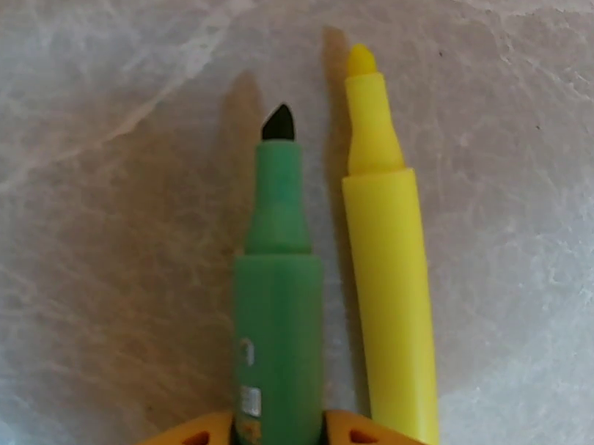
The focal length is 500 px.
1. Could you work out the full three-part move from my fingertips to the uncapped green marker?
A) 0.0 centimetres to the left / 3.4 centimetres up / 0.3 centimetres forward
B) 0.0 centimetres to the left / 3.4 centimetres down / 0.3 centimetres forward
A
